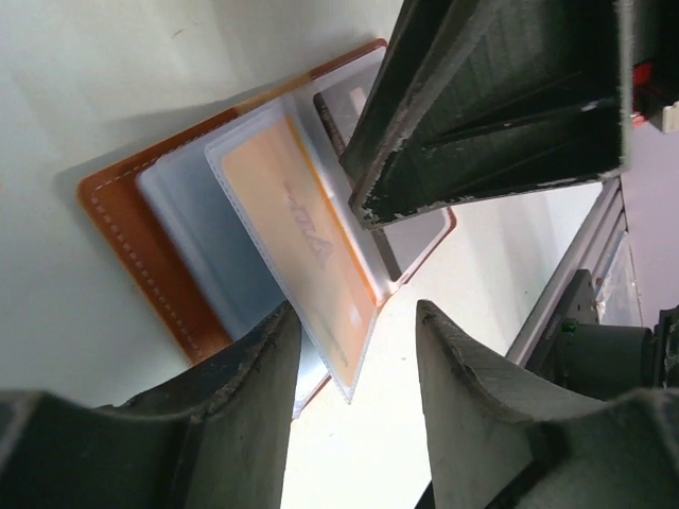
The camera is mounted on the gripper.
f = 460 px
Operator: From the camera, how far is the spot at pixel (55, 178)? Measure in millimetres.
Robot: Depth: 120 millimetres.
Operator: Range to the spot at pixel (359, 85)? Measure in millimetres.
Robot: Roughly 192 millimetres.
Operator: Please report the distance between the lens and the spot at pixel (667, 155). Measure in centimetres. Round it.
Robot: I'd estimate 51 centimetres.
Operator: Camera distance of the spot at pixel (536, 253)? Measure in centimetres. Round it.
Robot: Close to 35 centimetres.
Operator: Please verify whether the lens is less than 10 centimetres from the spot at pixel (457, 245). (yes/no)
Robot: no
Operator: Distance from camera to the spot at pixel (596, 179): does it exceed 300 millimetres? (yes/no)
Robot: no
